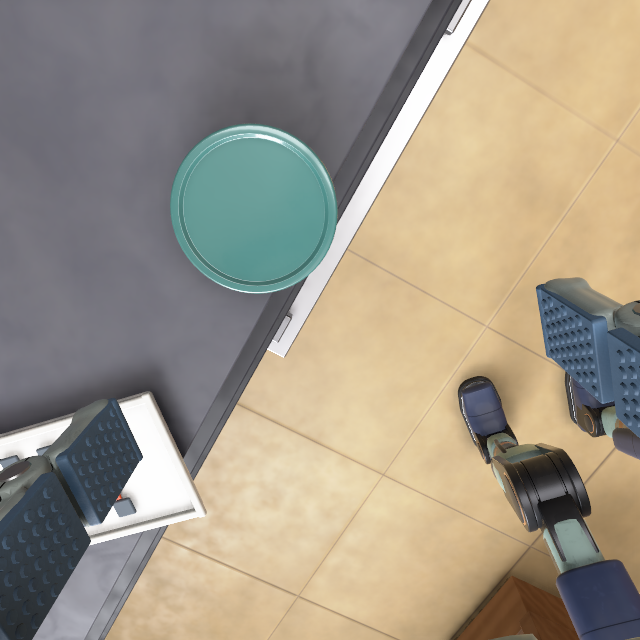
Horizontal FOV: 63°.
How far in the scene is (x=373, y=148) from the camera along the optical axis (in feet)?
1.20

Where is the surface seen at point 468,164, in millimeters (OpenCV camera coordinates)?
(301, -315, 1053)

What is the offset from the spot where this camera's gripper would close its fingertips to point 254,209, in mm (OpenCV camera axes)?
(-38, -79, 116)

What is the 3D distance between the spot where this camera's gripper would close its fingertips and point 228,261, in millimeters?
147

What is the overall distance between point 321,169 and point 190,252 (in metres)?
0.09

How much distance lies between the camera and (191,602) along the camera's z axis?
1437 millimetres

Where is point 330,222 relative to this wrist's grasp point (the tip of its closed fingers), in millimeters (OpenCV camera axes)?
(3, -72, 116)

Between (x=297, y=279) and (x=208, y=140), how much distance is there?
88mm

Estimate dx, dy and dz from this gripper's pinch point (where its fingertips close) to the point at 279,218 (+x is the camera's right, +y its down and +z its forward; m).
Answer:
(-0.025, -0.074, 0.118)

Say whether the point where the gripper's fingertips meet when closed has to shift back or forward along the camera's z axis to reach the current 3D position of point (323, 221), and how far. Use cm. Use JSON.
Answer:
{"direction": "forward", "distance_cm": 11.8}

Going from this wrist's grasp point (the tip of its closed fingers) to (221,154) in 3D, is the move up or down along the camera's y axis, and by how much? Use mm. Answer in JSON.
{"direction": "up", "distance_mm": 106}

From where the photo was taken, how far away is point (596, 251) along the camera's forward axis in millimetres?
1107

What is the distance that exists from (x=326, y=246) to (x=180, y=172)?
0.09 meters

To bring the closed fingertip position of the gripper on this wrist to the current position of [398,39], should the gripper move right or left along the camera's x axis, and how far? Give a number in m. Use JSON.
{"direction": "right", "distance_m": 0.041}

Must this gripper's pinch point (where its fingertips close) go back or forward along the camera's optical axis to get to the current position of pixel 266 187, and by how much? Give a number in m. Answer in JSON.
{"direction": "forward", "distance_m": 0.112}

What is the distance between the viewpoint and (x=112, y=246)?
0.33 m

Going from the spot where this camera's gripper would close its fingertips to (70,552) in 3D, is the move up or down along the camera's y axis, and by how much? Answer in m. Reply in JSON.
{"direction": "down", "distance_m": 0.041}

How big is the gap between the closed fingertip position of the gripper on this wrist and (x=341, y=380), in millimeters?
1051

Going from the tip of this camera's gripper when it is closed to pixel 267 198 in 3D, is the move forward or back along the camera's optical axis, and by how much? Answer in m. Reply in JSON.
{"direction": "forward", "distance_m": 0.114}

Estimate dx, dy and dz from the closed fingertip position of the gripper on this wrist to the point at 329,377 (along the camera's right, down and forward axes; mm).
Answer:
(20, 116, 1041)
